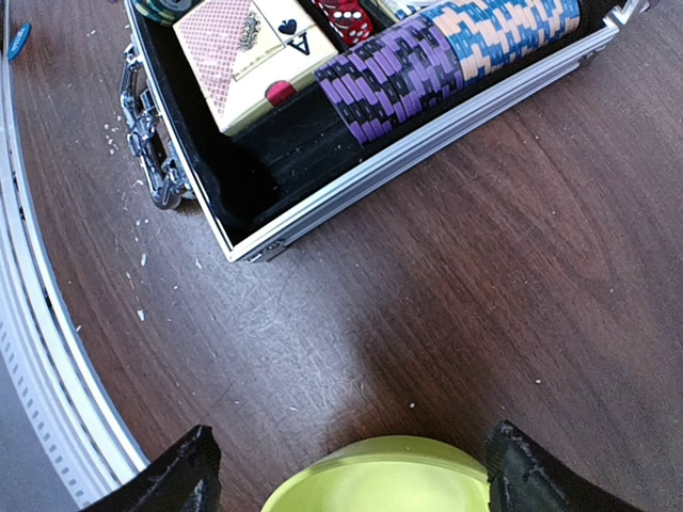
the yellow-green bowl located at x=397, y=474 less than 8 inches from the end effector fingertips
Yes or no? Yes
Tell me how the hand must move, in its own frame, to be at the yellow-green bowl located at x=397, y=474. Right by 0.9 inches / down by 2.8 inches / forward by 1.3 inches
